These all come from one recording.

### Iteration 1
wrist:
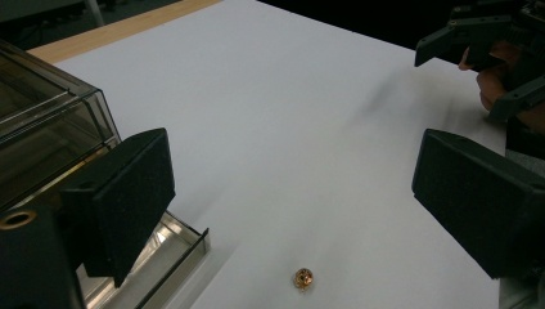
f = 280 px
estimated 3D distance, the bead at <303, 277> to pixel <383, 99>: 25.8 centimeters

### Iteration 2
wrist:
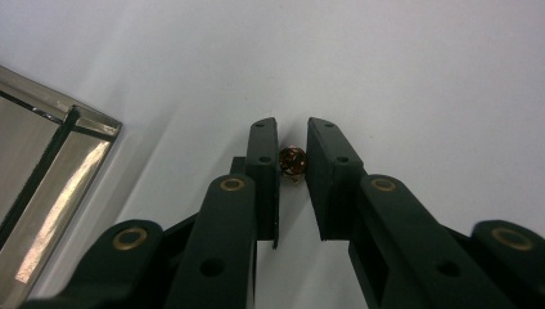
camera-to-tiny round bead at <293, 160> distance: 10.2 centimeters
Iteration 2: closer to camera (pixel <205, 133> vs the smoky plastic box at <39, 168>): the smoky plastic box at <39, 168>
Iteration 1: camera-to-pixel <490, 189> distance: 6.8 centimeters
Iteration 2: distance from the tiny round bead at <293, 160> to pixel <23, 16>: 12.6 centimeters
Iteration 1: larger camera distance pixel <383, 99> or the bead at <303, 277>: pixel <383, 99>
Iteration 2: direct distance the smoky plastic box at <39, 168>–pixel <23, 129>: 4.5 centimeters
